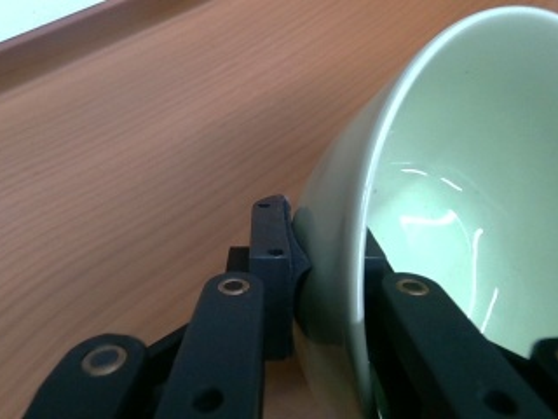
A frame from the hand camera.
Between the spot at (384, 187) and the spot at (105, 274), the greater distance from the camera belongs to the spot at (384, 187).
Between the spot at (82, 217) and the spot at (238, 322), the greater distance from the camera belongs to the spot at (82, 217).
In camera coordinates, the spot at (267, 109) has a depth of fifteen centimetres.
